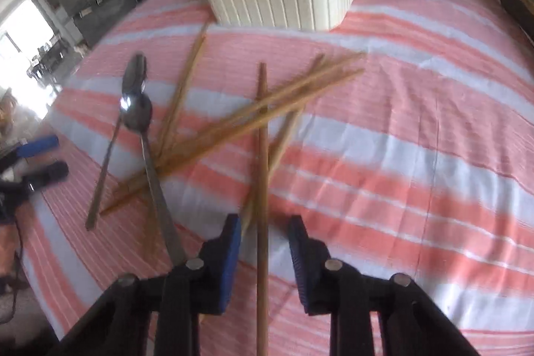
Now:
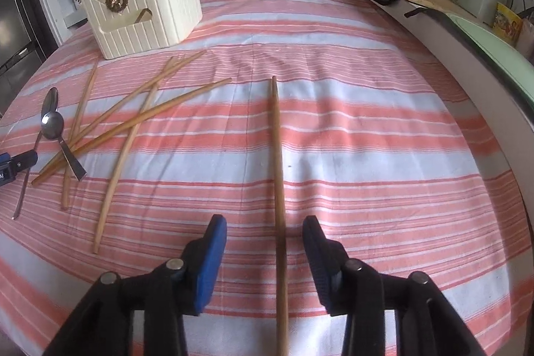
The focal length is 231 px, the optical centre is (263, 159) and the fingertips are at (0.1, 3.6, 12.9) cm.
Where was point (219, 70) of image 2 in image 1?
[396, 107]
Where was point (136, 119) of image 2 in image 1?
[270, 153]
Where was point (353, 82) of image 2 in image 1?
[526, 185]
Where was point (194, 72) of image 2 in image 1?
[358, 97]
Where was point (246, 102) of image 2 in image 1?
[428, 188]
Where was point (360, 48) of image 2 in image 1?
[532, 123]
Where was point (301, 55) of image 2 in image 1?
[486, 119]
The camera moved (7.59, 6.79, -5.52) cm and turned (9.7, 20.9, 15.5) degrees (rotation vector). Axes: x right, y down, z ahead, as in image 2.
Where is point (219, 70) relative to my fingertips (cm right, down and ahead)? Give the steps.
Match in image 1: (396, 107)
Lens distortion: too large to triangulate
Depth ~ 23.1 cm
Right of the camera ~ -4.7 cm
Down from the camera ~ -9.6 cm
From the fingertips = (right, down, depth) - fingertips = (-4.7, -9.6, 23.1) - (0.1, 3.6, 12.9) = (-4.8, -13.2, 10.2) cm
If I closed now, would that point be between the fingertips? no
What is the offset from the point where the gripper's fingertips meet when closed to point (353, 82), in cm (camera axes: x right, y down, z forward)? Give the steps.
Match in image 1: (526, 185)
Lens distortion: too large to triangulate
Depth ~ 21.1 cm
Right of the camera ~ 9.1 cm
Down from the camera ~ -7.8 cm
From the fingertips = (right, down, depth) - fingertips = (9.1, -7.8, 21.1) - (0.1, 3.6, 12.9) = (9.0, -11.4, 8.2) cm
If I closed now, would that point be between the fingertips? no
